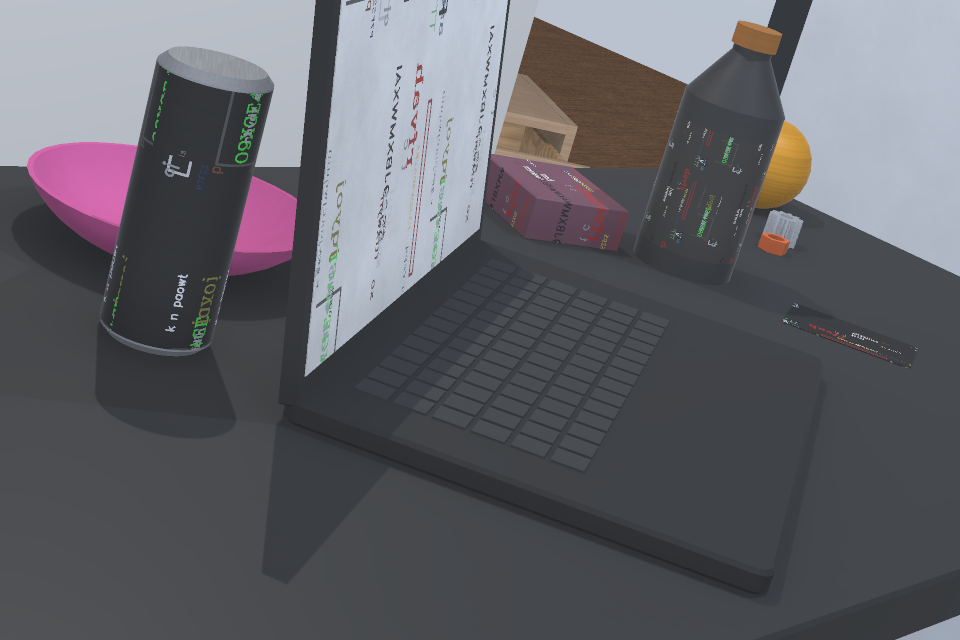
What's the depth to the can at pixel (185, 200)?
0.80 meters
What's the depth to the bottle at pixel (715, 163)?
1.16 meters
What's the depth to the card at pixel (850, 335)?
1.17 meters
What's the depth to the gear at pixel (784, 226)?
1.34 meters
